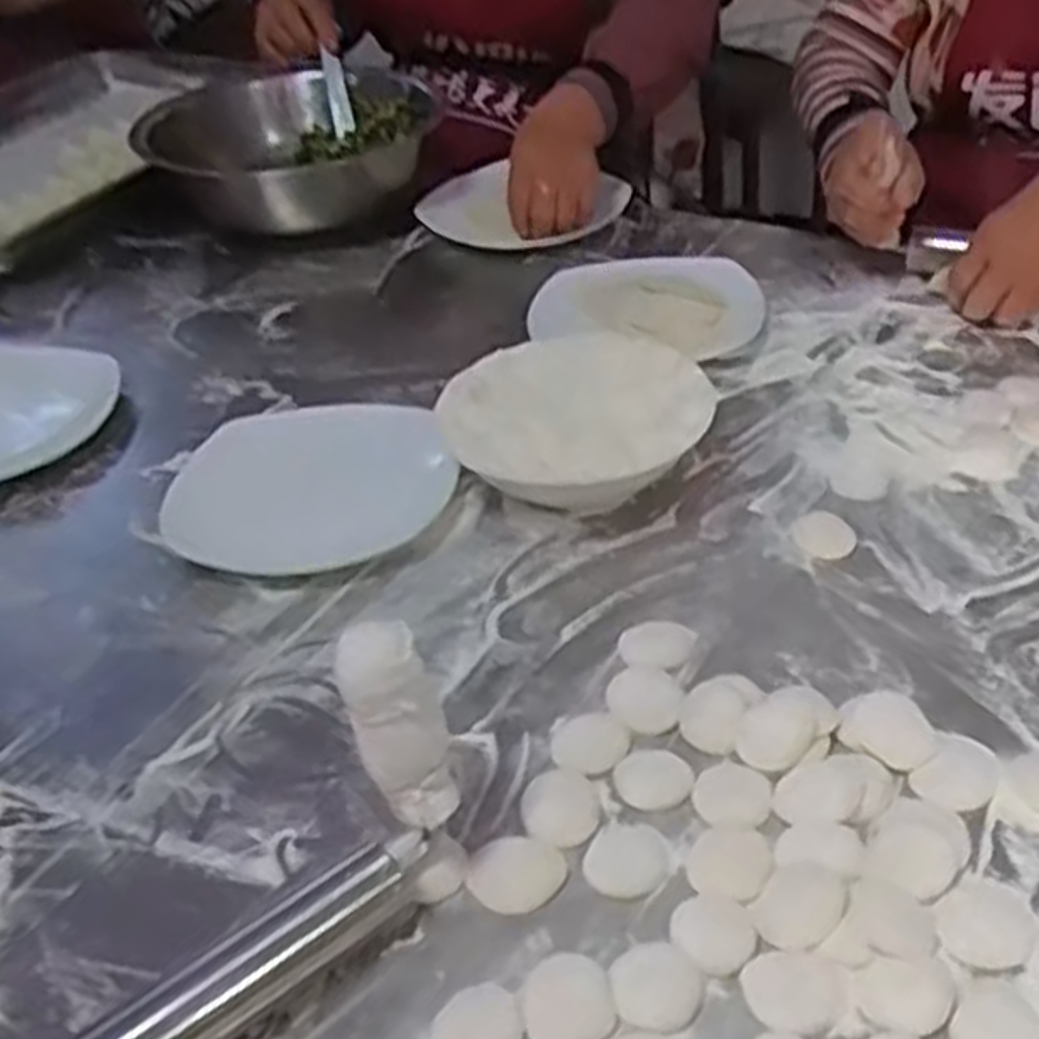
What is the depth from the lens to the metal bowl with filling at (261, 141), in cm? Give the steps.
Edge pixels: (131, 147), (439, 104)
Physical size parallel to the image plane: about 29.7 cm
Size in pixels = sqrt((439 - 131)^2 + (147 - 104)^2) = 311 px
Focal length: about 1130 px
Distance = focal length * physical size / size in pixels = 1130 * 29.7 / 311 = 107.9 cm
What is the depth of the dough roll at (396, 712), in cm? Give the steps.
Edge pixels: (366, 621), (432, 830)
Physical size parallel to the image plane: about 9.3 cm
Size in pixels = sqrt((432 - 366)^2 + (830 - 621)^2) = 219 px
Distance = focal length * physical size / size in pixels = 1130 * 9.3 / 219 = 48.0 cm
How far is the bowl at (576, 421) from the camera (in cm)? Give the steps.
Edge pixels: (446, 442), (718, 398)
Physical size parallel to the image plane: about 18.1 cm
Size in pixels = sqrt((718 - 446)^2 + (442 - 398)^2) = 276 px
Distance = focal length * physical size / size in pixels = 1130 * 18.1 / 276 = 74.1 cm
